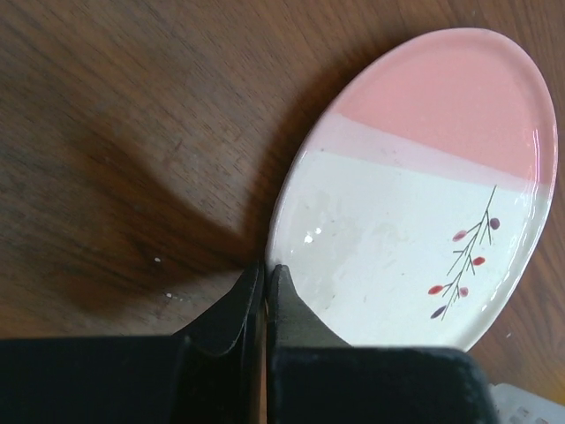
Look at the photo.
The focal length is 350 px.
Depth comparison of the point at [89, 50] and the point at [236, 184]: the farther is the point at [236, 184].
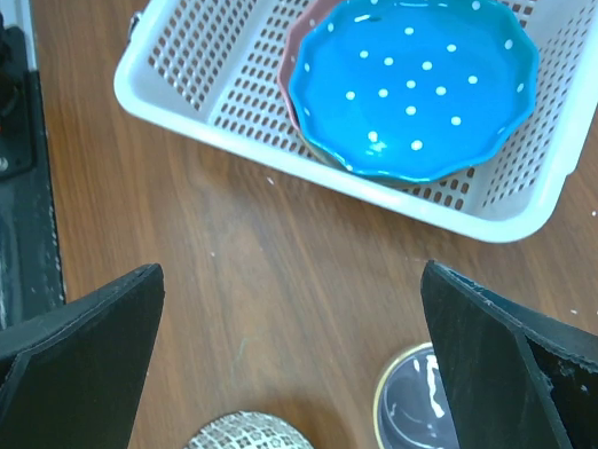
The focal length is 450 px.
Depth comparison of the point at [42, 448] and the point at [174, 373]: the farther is the point at [174, 373].
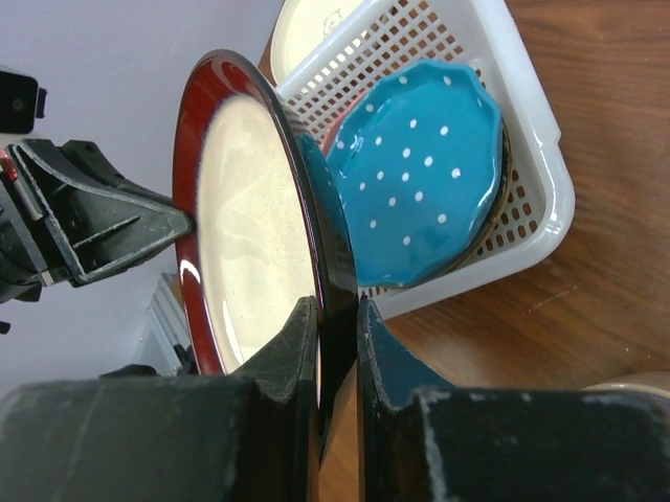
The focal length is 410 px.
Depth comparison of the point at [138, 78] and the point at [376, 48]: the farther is the point at [138, 78].
